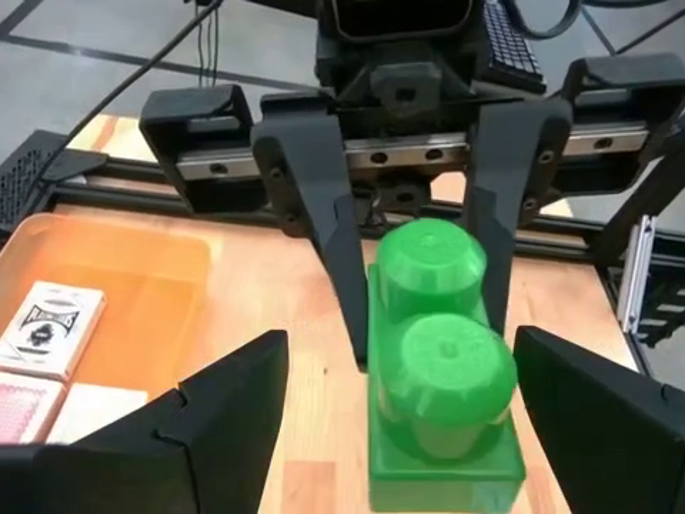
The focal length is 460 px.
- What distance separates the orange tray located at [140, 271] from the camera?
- 519 mm.
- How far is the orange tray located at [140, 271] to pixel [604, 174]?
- 473 mm.
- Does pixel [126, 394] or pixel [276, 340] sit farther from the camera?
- Pixel [126, 394].
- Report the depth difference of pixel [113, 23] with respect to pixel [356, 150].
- 2246 mm.
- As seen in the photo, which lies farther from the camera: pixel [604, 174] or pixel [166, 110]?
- Pixel [604, 174].
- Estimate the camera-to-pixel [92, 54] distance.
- 2221 mm.
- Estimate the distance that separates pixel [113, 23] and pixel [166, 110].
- 2776 mm.
